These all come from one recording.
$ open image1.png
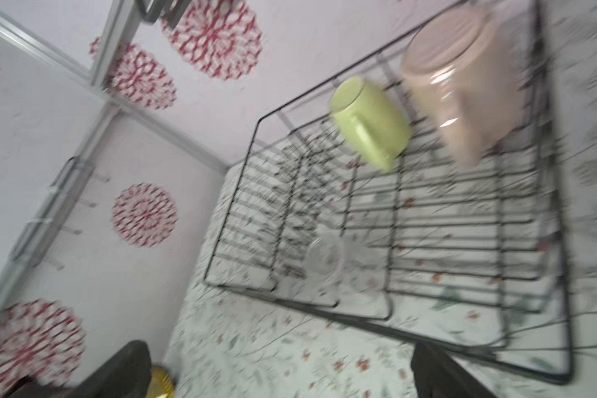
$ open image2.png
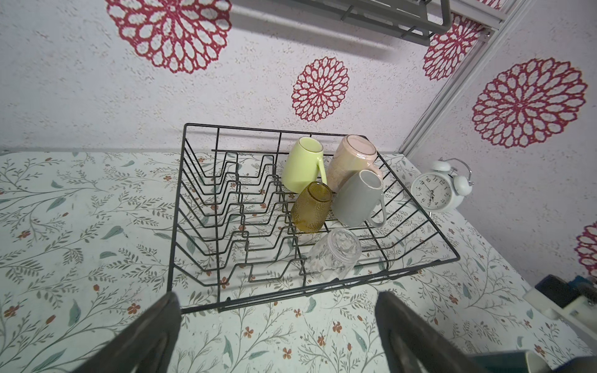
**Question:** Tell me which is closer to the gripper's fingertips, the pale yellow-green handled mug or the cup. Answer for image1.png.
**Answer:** The cup.

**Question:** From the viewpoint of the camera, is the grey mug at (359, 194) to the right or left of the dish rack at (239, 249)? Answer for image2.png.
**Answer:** Right.

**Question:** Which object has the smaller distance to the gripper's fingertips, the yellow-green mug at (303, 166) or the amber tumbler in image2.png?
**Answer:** The amber tumbler.

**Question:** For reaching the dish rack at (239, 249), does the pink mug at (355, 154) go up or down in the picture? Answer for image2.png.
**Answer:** Down.

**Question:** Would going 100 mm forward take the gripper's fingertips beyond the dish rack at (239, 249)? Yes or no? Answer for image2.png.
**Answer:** No.

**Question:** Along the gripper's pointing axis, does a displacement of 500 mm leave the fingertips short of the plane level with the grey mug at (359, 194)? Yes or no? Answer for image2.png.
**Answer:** No.

